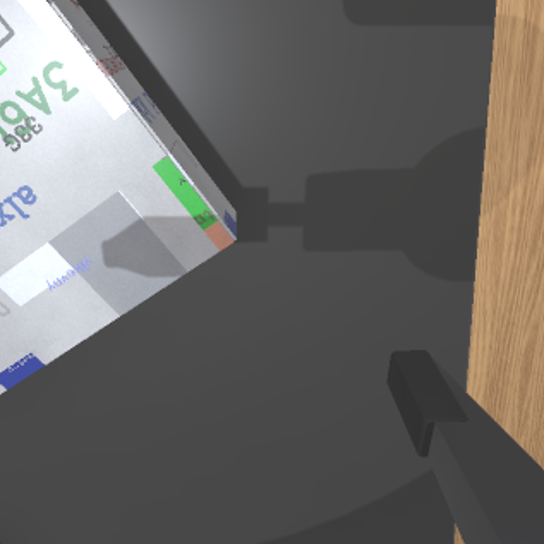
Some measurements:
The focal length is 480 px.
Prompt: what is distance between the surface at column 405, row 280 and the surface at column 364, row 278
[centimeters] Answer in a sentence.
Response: The real-world distance between the surface at column 405, row 280 and the surface at column 364, row 278 is approximately 1.7 cm.

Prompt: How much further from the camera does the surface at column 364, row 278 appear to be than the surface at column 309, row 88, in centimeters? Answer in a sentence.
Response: The depth gap between the surface at column 309, row 88 and the farther surface at column 364, row 278 is 3.7 cm.

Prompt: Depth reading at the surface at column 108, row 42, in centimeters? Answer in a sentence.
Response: In camera coordinates, the surface at column 108, row 42 has a depth of 14.8 cm.

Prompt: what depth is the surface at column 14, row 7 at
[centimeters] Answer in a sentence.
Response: The distance between the lens and the surface at column 14, row 7 is 11.9 cm.

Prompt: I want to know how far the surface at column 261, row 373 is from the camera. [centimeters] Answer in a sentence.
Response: The camera depth at the surface at column 261, row 373 is 21.7 cm.

